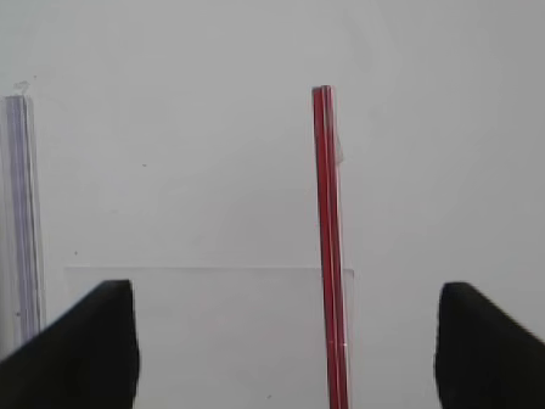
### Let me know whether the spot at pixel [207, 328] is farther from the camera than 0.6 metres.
No

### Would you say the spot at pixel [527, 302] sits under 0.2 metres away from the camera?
No

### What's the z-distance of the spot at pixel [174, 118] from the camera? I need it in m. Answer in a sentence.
Seen from the camera, the spot at pixel [174, 118] lies at a depth of 0.322 metres.

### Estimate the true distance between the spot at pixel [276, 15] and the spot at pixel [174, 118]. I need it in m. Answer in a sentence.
The actual distance between the spot at pixel [276, 15] and the spot at pixel [174, 118] is close to 0.079 metres.

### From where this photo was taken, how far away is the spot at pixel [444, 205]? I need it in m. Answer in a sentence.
From where the picture was taken, the spot at pixel [444, 205] is about 0.328 metres away.

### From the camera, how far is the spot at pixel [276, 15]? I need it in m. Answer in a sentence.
Looking through the camera, the spot at pixel [276, 15] is about 0.317 metres away.

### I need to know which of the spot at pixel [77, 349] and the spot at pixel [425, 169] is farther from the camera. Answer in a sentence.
In this photo, of the spot at pixel [77, 349] and the spot at pixel [425, 169], the more distant one is the spot at pixel [425, 169].

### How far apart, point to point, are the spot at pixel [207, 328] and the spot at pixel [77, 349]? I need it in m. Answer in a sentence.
The estimated distance from the spot at pixel [77, 349] to the spot at pixel [207, 328] is 0.246 metres.

